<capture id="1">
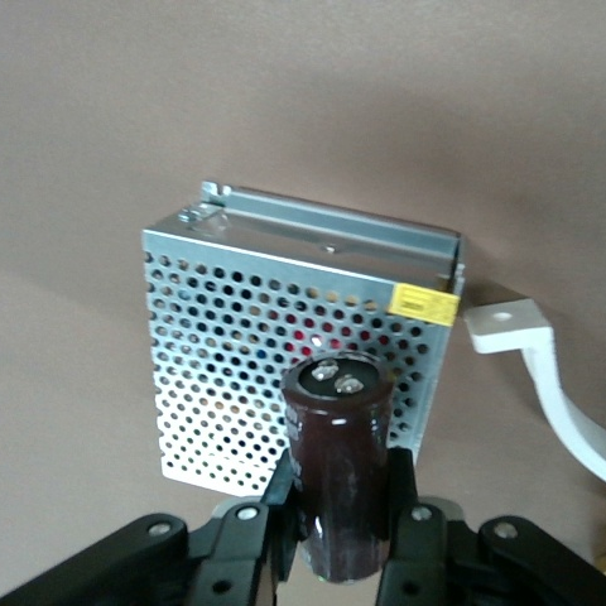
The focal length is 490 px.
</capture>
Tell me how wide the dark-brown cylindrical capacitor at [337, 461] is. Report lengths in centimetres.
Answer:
About 2.5 centimeters
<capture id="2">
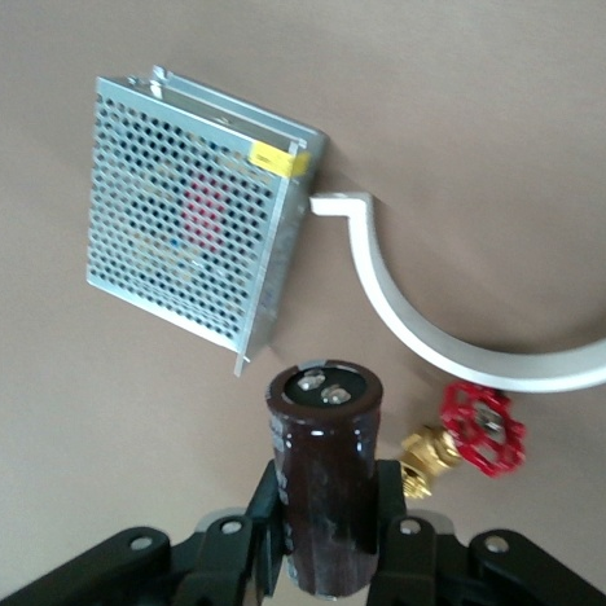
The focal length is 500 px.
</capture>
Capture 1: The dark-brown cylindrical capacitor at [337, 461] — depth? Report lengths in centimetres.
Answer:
About 11.9 centimeters
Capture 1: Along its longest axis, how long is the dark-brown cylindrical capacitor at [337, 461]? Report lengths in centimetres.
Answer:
About 6.3 centimeters
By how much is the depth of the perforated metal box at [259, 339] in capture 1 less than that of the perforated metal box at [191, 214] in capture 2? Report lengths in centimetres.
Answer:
7.8 centimeters
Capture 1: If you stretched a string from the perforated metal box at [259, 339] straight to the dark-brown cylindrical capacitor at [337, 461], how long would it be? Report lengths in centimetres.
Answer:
About 5.7 centimeters
